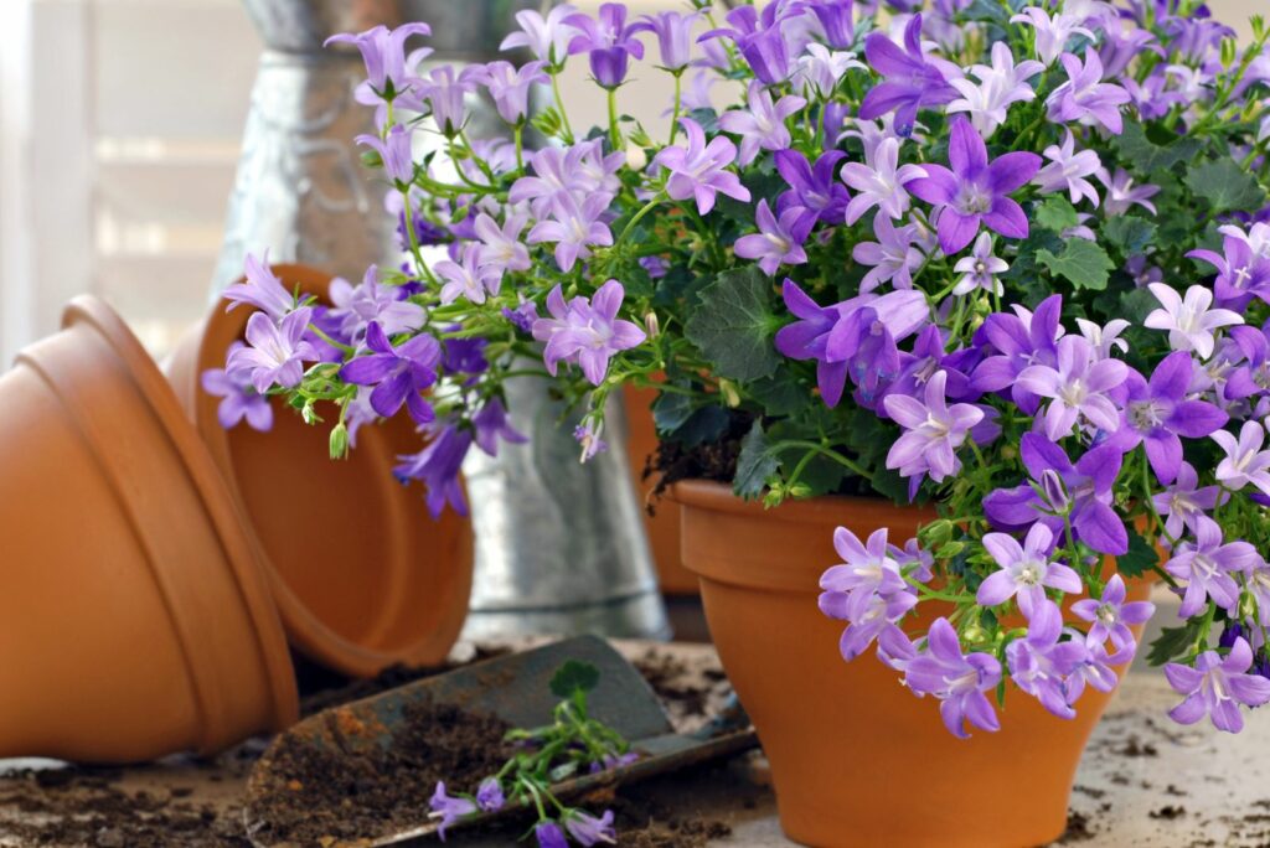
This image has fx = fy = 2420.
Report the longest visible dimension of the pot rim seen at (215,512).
15.0 cm

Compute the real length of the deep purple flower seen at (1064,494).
3.1 cm

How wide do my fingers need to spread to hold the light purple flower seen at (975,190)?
2.7 cm

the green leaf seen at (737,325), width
2.8 cm

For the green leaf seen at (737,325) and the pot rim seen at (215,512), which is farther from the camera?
The pot rim

